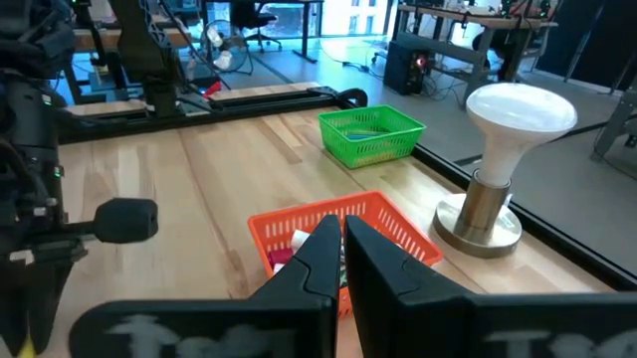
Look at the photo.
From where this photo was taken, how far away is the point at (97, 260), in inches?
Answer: 13.1 in
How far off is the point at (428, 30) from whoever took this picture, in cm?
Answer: 376.5 cm
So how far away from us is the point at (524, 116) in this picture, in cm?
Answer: 28.9 cm
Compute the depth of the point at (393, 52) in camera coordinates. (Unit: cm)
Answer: 351.1 cm
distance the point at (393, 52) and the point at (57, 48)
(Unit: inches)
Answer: 143.3 in
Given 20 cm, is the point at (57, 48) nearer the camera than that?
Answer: no
